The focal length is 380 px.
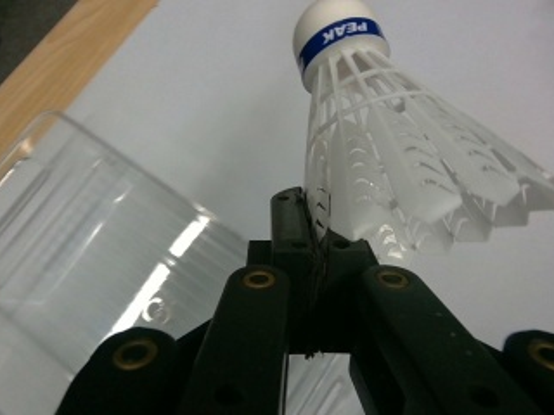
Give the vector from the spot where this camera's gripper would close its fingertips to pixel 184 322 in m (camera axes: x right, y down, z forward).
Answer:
(-0.077, 0.079, 0.167)

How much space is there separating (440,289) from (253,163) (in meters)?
0.173

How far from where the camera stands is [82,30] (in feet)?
1.259

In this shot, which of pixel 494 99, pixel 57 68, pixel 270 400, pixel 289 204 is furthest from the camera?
pixel 57 68

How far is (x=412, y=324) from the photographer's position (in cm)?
6.3

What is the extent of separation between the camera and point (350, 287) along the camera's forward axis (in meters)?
0.082

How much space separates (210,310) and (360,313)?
225 mm

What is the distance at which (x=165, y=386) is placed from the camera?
0.053 m

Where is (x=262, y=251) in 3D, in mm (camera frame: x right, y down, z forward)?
(-4, 11, 94)

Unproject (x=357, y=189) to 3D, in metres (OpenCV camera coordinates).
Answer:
(0.019, -0.004, 0.088)

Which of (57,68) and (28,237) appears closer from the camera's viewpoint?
(28,237)

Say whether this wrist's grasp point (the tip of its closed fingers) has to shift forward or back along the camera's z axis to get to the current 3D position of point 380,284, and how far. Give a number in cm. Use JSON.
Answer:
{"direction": "back", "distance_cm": 4.0}

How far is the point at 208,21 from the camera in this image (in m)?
0.350

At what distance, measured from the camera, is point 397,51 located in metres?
0.330

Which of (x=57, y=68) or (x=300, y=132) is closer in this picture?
(x=300, y=132)

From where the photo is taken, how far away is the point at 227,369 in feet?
0.173

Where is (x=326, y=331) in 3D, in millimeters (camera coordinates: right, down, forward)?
(11, 28, 84)

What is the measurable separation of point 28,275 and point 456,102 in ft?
1.238

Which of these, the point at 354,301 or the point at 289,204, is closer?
the point at 354,301

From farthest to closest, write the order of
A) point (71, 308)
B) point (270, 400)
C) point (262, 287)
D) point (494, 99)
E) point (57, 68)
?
point (57, 68) > point (494, 99) > point (71, 308) > point (262, 287) > point (270, 400)

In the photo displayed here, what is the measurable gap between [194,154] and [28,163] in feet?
0.490

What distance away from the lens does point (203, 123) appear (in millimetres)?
322

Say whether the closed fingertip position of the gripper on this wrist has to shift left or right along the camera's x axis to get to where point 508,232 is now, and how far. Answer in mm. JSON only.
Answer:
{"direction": "right", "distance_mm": 166}

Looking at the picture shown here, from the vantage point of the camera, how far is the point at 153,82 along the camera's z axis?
0.336m

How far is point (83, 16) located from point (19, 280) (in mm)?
276

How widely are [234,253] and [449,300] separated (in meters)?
0.162

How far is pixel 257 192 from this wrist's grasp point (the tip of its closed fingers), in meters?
0.192
